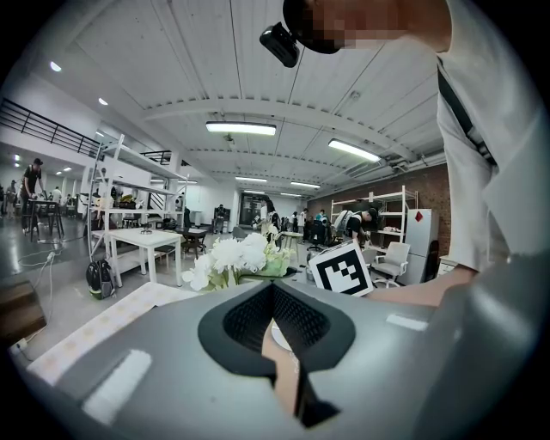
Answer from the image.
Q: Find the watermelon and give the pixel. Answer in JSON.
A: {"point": null}
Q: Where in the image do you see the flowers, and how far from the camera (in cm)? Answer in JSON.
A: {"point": [233, 259], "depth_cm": 19}
